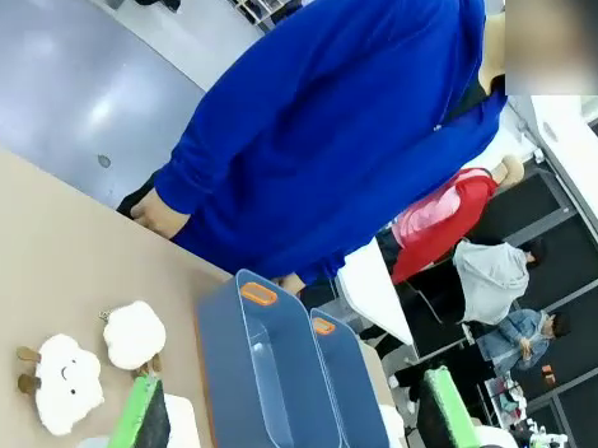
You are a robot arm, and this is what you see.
Where along the depth axis is the spot at (0, 211), counting from the camera, in m?
Answer: The spot at (0, 211) sits about 0.45 meters away.
How much farther away does the spot at (561, 298) sit than the spot at (129, 102), in m?
Answer: by 1.97 meters
Going by depth from the camera, is the spot at (150, 80) the nearer one relative to the spot at (505, 222)? Reply YES or NO.
Answer: YES
Check if the spot at (186, 103) is closer to camera than the spot at (29, 49). Reply YES or NO.
Answer: NO
What's the length of the vector from the spot at (186, 103) to the spot at (129, 102), in m?
Answer: About 0.62 meters apart.
How far is it from the spot at (29, 49) over to the spot at (561, 298), in m?
Answer: 4.96 meters
what's the real distance the spot at (0, 211) to the spot at (150, 80)
[m]
Answer: The distance is about 2.40 meters.
